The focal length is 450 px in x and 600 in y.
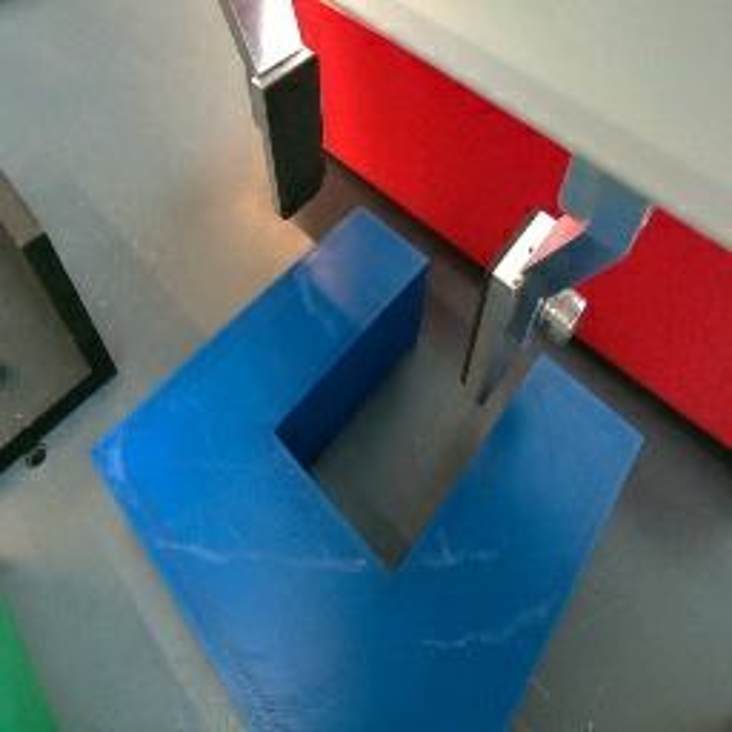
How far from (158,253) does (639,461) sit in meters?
0.188

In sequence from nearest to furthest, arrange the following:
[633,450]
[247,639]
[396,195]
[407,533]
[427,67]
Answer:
[247,639], [633,450], [407,533], [427,67], [396,195]

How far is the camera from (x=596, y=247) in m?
0.091

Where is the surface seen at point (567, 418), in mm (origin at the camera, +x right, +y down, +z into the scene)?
(54, 10, 115)

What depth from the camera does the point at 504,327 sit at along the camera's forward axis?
11.3 cm

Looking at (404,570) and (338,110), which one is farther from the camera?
(338,110)

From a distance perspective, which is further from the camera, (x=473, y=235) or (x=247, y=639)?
(x=473, y=235)

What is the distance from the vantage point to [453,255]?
0.608ft

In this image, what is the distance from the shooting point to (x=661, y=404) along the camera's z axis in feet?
0.502

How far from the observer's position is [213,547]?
0.098 meters

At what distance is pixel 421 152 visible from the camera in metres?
0.173

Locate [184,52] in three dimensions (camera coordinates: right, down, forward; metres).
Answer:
(-0.103, -0.139, 0.262)

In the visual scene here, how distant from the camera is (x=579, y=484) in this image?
0.107 m

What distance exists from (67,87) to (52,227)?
0.303 ft

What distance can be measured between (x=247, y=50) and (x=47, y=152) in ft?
0.456

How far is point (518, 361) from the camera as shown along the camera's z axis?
16.1 cm

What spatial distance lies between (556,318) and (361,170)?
0.117 meters

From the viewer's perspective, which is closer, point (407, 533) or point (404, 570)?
point (404, 570)

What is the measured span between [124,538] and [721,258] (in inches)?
6.93

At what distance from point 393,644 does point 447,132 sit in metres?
0.129

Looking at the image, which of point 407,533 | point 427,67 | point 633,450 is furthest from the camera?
point 427,67

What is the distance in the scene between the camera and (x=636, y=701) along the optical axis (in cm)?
11.3

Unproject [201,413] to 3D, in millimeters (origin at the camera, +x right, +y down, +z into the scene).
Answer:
(-41, 9, 116)
